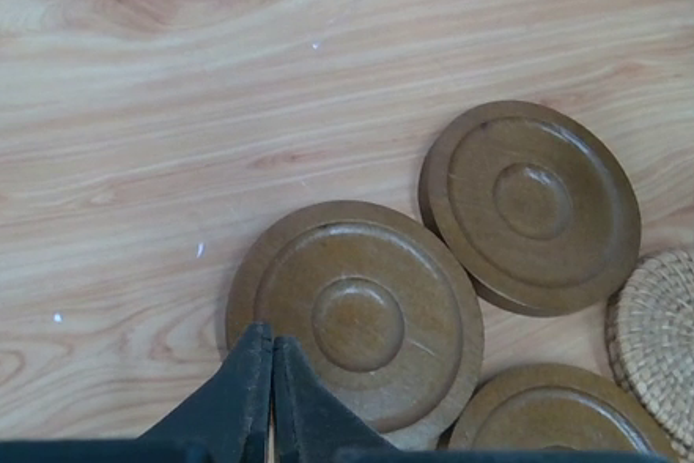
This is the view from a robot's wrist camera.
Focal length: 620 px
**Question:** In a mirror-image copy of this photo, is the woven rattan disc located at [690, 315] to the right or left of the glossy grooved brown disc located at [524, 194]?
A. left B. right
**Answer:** A. left

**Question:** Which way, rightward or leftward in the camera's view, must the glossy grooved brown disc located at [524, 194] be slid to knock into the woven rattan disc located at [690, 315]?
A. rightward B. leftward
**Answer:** A. rightward

